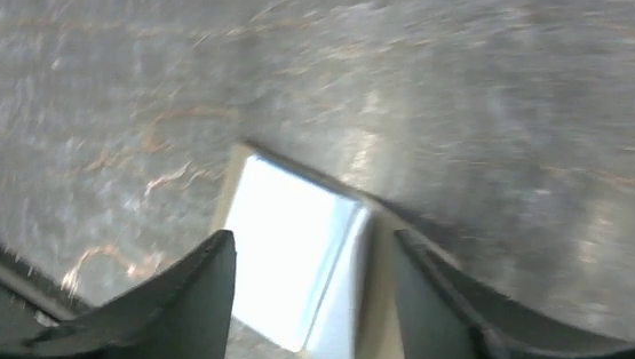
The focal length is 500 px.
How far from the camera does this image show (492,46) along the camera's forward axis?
0.761ft

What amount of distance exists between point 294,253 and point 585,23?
18.5 cm

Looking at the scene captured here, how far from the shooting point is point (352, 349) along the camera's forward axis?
276 millimetres

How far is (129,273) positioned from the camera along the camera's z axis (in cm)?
34.7

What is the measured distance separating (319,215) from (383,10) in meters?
0.114

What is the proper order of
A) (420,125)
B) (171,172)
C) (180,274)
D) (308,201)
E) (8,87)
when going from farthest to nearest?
1. (8,87)
2. (171,172)
3. (308,201)
4. (420,125)
5. (180,274)

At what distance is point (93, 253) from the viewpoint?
361 mm

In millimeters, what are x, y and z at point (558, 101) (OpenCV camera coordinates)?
(109, -35, 222)

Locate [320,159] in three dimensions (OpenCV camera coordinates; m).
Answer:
(0.002, -0.011, 0.275)

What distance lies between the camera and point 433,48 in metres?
0.244

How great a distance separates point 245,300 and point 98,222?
0.296m

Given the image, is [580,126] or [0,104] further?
[0,104]

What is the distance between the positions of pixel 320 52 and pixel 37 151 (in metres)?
0.248

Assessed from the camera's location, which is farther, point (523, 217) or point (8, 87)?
point (8, 87)

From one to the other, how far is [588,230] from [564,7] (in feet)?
0.328

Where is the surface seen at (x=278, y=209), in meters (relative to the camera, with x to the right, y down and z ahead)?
(-0.023, 0.018, 0.289)

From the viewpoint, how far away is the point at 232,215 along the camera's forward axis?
303mm

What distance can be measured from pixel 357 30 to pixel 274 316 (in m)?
0.169

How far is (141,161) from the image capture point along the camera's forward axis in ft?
1.092

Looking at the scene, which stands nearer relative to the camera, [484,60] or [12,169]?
[484,60]

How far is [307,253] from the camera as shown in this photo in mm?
283

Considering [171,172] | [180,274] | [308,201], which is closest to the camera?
[180,274]

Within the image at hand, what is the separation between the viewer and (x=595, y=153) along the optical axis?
21.7cm
